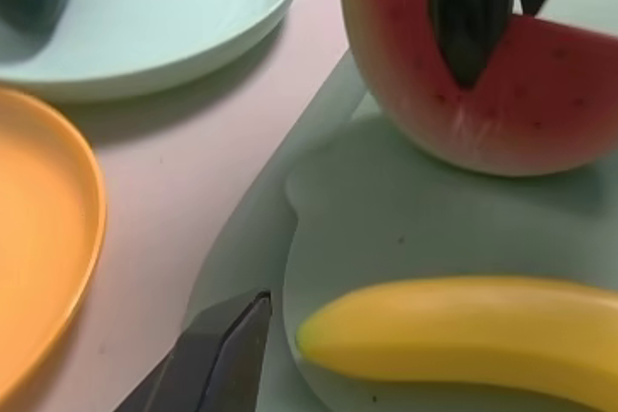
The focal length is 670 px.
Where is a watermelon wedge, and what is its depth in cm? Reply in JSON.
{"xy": [566, 94], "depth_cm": 24.1}
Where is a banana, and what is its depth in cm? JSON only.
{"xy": [562, 337], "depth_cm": 19.5}
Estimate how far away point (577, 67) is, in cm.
23.5
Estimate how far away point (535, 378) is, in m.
0.200
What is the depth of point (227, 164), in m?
0.286
